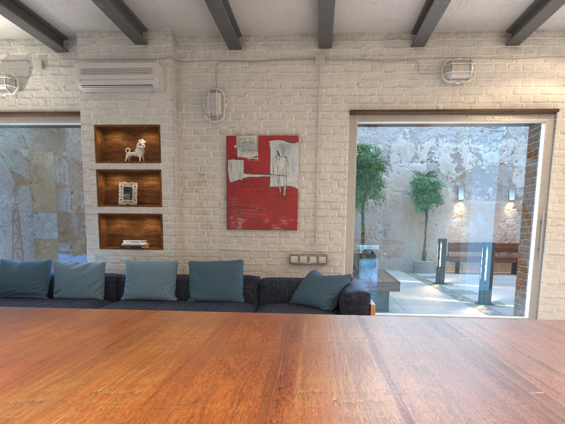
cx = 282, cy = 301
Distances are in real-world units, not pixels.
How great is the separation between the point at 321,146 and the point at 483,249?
201cm

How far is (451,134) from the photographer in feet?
16.1

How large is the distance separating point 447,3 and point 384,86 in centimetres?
105

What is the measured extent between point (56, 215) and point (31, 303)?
1354mm

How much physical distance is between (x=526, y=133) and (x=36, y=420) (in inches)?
213

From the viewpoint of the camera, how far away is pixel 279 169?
16.2 ft

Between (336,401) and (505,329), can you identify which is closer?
(336,401)

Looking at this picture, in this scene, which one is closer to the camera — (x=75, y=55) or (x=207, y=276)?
(x=207, y=276)

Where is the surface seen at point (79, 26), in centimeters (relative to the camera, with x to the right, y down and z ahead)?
(-197, -267, 467)

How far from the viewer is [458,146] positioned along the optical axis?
193 inches

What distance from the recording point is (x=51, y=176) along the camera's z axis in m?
5.26

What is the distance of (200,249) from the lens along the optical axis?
16.9 feet

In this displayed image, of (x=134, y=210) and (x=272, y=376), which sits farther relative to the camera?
(x=134, y=210)

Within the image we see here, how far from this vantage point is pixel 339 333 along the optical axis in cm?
99

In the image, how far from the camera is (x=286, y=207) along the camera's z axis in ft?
16.4

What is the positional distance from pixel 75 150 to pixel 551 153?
16.2 ft

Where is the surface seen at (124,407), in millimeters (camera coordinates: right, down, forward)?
(-189, 126, 576)

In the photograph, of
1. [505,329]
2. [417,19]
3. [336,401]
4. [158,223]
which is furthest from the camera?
[158,223]

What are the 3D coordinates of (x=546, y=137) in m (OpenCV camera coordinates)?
(2.62, -1.63, 4.78)

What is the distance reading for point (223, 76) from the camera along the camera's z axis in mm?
4884

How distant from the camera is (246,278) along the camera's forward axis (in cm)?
475

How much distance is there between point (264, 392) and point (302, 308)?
364 centimetres

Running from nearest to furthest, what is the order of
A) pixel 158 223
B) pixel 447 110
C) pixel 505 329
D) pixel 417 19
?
pixel 505 329 → pixel 417 19 → pixel 447 110 → pixel 158 223
